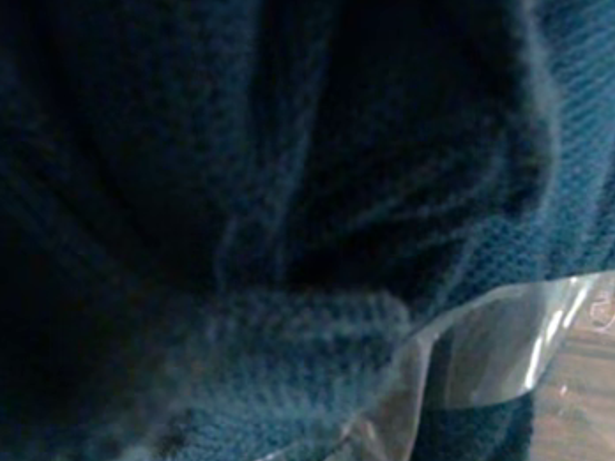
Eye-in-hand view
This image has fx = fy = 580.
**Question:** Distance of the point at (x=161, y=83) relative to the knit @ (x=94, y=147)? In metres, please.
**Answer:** 0.011 m

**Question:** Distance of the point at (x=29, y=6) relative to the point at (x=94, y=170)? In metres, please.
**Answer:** 0.020 m

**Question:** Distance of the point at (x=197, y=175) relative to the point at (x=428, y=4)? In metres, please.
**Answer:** 0.042 m

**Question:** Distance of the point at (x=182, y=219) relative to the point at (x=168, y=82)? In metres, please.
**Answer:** 0.016 m

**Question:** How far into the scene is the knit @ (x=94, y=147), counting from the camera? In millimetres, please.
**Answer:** 66 mm

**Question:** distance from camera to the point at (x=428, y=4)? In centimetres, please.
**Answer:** 8.0 cm

